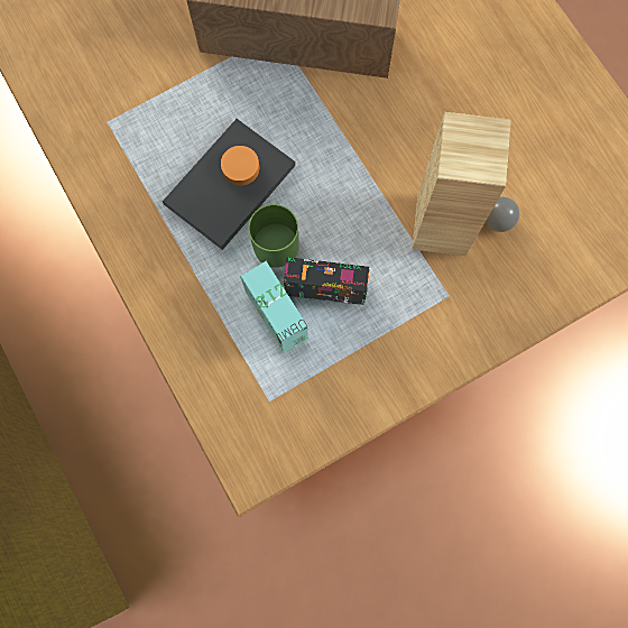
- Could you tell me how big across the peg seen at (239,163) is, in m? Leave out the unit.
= 0.043
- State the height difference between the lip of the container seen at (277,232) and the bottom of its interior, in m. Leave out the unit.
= 0.055
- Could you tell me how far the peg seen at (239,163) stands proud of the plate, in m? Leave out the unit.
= 0.014
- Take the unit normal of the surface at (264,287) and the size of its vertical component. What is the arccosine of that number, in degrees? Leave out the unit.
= 0
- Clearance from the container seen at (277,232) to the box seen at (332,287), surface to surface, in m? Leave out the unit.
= 0.007
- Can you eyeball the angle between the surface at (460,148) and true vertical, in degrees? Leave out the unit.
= 90
